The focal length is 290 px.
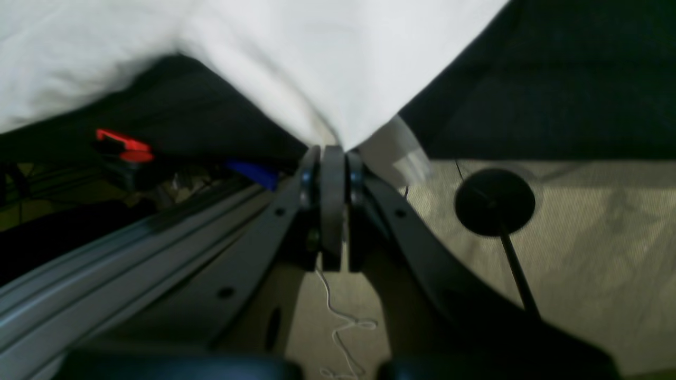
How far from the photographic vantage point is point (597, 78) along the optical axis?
0.487 ft

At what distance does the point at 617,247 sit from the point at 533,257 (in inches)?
8.04

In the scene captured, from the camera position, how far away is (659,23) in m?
0.133

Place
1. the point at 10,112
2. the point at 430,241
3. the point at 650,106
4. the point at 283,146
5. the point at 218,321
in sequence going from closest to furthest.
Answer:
the point at 218,321 → the point at 430,241 → the point at 650,106 → the point at 283,146 → the point at 10,112

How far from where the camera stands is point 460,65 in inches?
6.52

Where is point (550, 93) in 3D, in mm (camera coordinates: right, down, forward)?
(116, -53, 157)

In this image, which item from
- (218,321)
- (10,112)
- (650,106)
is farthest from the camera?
(10,112)

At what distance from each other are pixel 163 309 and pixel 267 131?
0.599 ft

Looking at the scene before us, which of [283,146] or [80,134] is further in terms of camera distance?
[80,134]

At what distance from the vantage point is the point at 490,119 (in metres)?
0.171

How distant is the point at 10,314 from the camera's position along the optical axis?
0.198 m

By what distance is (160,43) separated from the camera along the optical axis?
0.707 ft

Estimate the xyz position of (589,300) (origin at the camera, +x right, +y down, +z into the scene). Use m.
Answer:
(0.763, 0.334, 0.871)

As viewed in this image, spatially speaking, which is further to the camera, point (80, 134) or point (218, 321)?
point (80, 134)

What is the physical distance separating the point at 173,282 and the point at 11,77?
0.819 feet

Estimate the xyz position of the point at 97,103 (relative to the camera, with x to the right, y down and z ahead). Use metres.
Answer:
(-0.226, -0.082, 0.269)

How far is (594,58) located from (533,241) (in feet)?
2.893

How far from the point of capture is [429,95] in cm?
17.6

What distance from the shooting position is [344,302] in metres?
1.217

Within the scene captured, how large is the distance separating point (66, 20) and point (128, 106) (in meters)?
0.081

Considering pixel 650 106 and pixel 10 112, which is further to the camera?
pixel 10 112

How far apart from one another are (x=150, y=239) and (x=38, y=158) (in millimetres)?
191

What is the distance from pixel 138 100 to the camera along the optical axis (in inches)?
9.91
